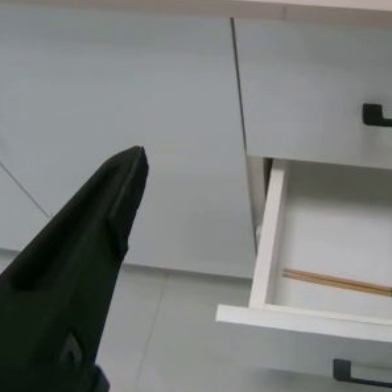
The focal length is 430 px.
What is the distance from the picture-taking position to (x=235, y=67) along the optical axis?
391 mm

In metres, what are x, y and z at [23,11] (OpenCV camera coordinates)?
(-0.145, -0.159, 0.398)

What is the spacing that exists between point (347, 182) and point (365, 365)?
336 millimetres

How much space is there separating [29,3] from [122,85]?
4.01 inches

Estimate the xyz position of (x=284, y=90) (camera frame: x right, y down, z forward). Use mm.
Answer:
(85, -102, 403)

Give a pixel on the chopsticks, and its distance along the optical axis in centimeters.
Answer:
(359, 288), 65.8 centimeters

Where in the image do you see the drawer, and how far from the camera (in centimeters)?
(368, 326), 46.9 centimeters

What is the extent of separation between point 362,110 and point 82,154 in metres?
0.337

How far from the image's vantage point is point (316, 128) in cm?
44.1

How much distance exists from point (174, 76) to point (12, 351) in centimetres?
36.7

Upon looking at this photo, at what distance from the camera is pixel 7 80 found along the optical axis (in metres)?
0.472

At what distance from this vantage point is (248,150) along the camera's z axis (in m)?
0.490

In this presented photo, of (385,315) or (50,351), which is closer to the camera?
(50,351)

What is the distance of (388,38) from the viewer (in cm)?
34.1

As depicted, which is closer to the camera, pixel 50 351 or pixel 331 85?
pixel 50 351

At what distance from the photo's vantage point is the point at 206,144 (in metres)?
0.494

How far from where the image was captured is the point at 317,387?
92.3cm

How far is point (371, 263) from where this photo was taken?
2.218 ft

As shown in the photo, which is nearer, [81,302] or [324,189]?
[81,302]
